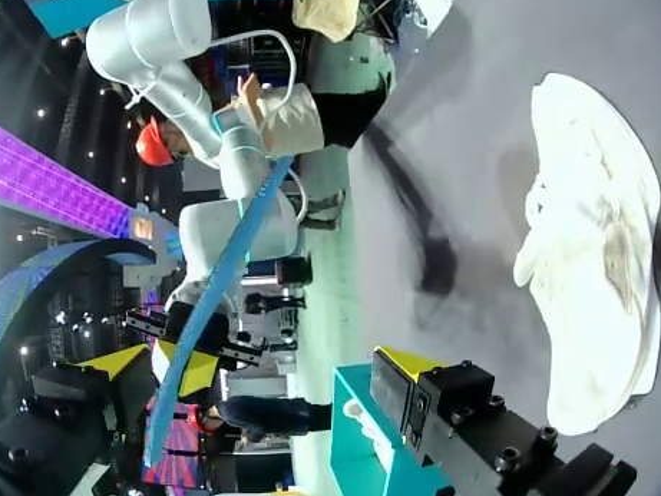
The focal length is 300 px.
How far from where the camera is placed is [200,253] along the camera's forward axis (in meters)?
0.396

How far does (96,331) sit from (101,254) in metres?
1.483

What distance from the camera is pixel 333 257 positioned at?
382.2 centimetres

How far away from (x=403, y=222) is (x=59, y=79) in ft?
17.522

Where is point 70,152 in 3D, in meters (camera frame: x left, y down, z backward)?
(3.985, -1.528, -3.281)

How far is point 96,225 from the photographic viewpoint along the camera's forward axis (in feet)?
11.925

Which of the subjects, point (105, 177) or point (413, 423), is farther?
point (105, 177)

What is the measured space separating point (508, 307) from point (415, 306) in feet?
0.884

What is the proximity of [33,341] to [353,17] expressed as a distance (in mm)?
5249

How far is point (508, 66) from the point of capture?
28.0cm

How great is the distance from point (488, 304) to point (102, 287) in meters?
5.755

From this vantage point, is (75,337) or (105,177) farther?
(105,177)

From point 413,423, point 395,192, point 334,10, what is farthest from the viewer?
point 334,10

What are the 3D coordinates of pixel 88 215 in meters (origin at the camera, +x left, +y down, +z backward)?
(3.529, -0.477, -3.410)

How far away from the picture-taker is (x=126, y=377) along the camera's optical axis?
70mm

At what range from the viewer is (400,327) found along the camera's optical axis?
662 mm

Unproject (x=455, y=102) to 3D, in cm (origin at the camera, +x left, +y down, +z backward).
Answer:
(-20.4, -22.1, -40.7)

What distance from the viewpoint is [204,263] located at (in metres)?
0.395

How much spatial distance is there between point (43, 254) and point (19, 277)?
21.91 inches

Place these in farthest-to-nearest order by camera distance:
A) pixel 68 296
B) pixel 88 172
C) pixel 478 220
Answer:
pixel 88 172
pixel 68 296
pixel 478 220

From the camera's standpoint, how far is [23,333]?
7.570ft

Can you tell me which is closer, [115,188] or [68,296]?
[68,296]

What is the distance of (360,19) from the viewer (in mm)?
1748
